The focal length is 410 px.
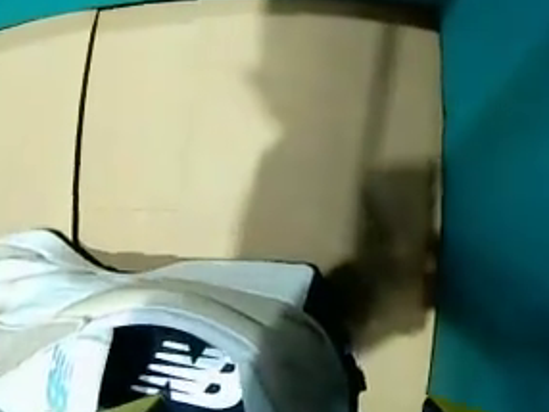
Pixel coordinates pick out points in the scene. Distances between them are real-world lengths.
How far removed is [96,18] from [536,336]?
294 mm

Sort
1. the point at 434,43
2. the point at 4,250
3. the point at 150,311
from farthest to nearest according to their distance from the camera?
the point at 434,43 → the point at 4,250 → the point at 150,311

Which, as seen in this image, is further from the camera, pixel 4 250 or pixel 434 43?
pixel 434 43

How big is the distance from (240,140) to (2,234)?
17.3 cm

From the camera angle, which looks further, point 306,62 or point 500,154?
point 306,62

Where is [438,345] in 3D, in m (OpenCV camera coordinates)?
(0.090, 0.076, 0.200)

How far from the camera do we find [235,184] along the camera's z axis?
0.22 meters

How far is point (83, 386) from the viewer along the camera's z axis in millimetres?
125

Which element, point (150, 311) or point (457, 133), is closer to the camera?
point (150, 311)

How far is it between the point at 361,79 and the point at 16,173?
22.5 cm

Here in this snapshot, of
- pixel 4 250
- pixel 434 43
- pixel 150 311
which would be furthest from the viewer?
pixel 434 43

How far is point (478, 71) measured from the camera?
0.534 ft

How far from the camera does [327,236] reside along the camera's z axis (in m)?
0.21

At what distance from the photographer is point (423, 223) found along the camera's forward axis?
0.696 feet

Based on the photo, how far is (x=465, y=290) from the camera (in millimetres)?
173

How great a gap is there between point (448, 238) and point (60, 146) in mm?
235

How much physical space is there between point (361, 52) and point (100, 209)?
0.18 meters

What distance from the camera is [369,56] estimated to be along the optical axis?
217mm

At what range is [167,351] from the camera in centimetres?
18.1

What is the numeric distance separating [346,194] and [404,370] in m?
0.11

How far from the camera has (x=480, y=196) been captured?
0.16 metres

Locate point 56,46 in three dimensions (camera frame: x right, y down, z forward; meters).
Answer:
(-0.149, -0.111, 0.233)

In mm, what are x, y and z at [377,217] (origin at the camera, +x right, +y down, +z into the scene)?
(55, 6, 214)
